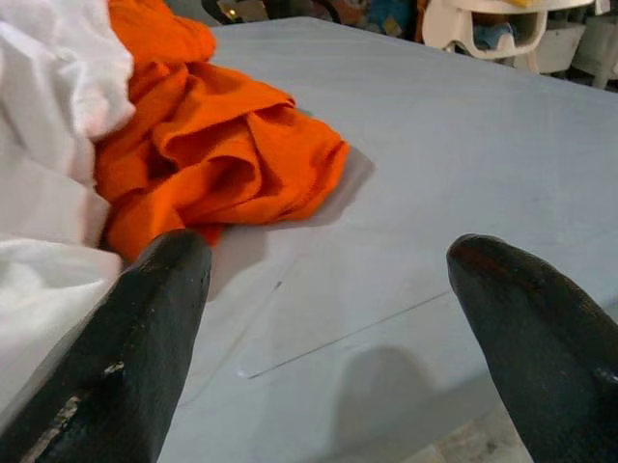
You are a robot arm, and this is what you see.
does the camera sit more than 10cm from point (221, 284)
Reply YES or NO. YES.
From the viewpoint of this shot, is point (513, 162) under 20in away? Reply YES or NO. YES.
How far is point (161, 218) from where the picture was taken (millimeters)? Approx. 169mm.
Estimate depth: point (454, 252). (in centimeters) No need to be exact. Approx. 10cm.
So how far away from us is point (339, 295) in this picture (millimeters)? Approx. 162mm.
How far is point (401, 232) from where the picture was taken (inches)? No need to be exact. Approx. 8in.
